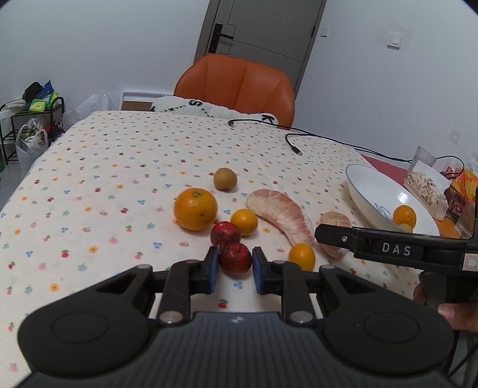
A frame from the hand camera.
Is the small orange fruit at (194, 206) too big across to fit between gripper fingers set to 20 mm?
A. Yes B. No
A.
Getting the small orange fruit at (194, 206) to the white bowl at (375, 194) means moving it which way on screen, right or left?
A. left B. right
B.
Tell me the move, in the camera's own directions (left/right, up/down, forward/back), that brings the white bowl at (375, 194) to where the darker red fruit at (234, 256) is.
A. right: 262 mm; up: 48 mm; back: 209 mm B. left: 262 mm; down: 48 mm; back: 209 mm C. right: 262 mm; down: 48 mm; back: 209 mm D. left: 262 mm; up: 48 mm; back: 209 mm
B.
